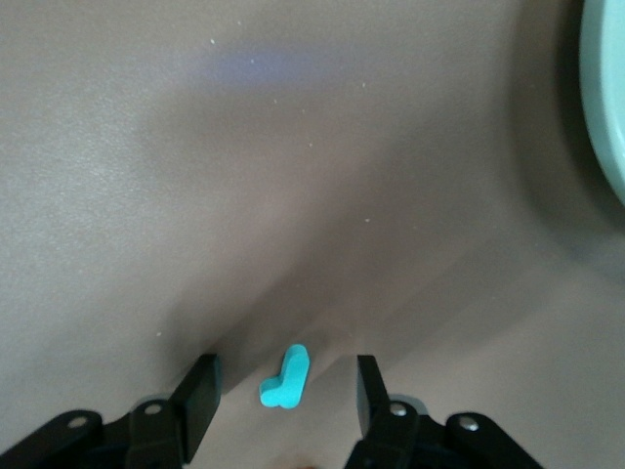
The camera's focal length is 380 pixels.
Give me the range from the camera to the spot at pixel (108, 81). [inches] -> Approximately 4.8in.
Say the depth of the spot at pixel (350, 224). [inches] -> Approximately 5.8in.
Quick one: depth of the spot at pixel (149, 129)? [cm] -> Approximately 12.8cm.
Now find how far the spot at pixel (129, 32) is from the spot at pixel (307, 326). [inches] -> Approximately 4.8in.
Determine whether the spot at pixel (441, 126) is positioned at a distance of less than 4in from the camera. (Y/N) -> N.
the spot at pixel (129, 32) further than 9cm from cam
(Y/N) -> Y.
